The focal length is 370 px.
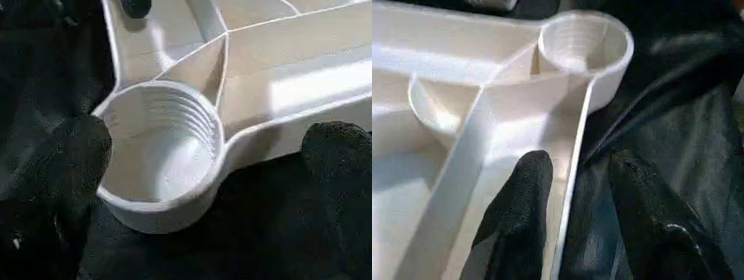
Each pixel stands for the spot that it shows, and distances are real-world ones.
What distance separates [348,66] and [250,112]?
0.062 m

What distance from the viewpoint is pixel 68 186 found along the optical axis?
7.4 centimetres

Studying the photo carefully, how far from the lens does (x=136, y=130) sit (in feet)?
0.509

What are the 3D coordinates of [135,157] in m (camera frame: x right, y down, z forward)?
(-0.021, 0.007, 0.156)

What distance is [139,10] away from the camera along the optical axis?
188 millimetres

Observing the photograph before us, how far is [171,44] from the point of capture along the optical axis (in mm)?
206

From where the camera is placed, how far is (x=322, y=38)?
0.186 meters

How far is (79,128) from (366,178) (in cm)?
6.4

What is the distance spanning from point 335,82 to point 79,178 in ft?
0.495

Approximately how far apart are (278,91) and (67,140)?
127mm

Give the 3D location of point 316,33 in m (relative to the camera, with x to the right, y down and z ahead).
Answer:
(0.066, -0.053, 0.182)

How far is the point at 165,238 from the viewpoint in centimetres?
15.1

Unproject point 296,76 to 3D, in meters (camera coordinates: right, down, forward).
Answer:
(0.057, -0.033, 0.188)

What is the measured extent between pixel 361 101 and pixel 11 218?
0.432 feet

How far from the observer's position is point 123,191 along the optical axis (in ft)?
0.494

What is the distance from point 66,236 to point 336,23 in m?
0.166

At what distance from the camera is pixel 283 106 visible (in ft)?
0.590

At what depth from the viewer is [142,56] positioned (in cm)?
20.2
